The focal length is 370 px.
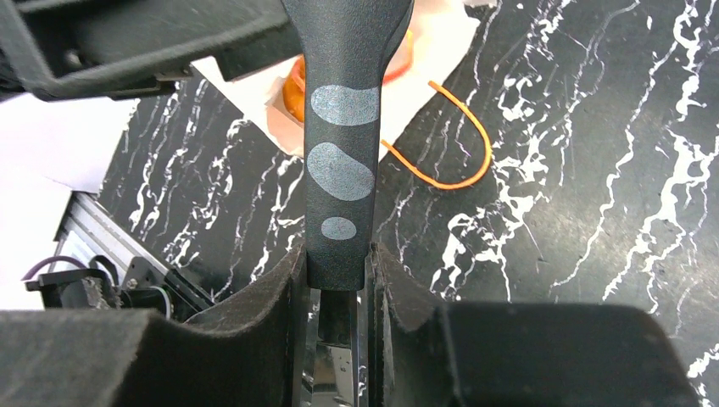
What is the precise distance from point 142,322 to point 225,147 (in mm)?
487

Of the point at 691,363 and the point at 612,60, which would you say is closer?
the point at 691,363

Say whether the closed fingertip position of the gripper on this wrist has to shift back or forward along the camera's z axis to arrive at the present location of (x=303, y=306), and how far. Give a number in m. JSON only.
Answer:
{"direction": "back", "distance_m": 0.038}

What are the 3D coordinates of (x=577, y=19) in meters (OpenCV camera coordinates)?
(0.187, -0.161, 0.312)

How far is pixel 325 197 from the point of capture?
0.401ft

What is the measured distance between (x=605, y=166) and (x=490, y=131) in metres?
0.095

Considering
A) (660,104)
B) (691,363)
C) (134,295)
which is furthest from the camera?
(134,295)

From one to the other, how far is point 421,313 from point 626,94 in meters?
0.309

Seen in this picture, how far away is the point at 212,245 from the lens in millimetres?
470

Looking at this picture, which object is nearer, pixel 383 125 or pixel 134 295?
pixel 383 125

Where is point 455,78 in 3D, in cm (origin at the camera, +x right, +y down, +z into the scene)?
(9.3, -12.4, 35.4)

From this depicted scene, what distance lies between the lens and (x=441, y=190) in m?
0.344

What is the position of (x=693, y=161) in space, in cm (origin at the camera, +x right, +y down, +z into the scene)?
(24.1, -3.3, 26.2)

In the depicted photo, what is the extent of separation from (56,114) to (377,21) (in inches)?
26.17

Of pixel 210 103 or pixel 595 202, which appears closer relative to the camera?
pixel 595 202

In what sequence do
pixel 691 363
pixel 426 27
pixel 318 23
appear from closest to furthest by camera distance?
pixel 318 23, pixel 691 363, pixel 426 27

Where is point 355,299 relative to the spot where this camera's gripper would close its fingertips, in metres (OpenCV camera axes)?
(0.007, 0.017, -0.014)

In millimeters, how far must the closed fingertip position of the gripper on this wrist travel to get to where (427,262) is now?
206

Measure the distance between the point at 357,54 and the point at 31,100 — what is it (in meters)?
0.651

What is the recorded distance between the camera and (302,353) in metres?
0.110

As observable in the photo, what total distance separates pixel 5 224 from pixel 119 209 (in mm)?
179

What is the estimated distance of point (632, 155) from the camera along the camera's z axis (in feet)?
0.917

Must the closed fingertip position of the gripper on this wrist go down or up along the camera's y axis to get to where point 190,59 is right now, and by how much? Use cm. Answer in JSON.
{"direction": "up", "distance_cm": 6.6}

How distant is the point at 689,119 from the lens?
0.267 metres

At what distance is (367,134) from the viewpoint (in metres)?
0.117

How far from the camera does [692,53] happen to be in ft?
0.893

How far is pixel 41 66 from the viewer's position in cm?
10.9
